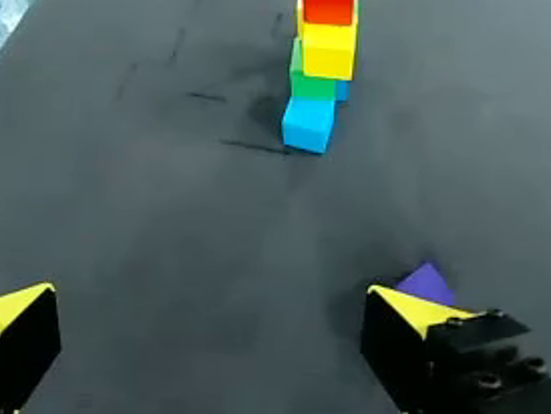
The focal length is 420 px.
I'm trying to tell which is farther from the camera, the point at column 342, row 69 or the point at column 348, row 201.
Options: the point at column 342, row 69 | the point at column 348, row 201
the point at column 348, row 201

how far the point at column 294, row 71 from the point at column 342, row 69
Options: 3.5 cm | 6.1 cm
3.5 cm

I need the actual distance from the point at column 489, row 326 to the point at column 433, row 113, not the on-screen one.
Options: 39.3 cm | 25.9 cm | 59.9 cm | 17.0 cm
25.9 cm

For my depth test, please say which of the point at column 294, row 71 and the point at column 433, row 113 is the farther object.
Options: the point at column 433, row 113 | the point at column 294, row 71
the point at column 433, row 113

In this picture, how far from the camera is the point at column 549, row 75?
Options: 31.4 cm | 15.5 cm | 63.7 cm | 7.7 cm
31.4 cm

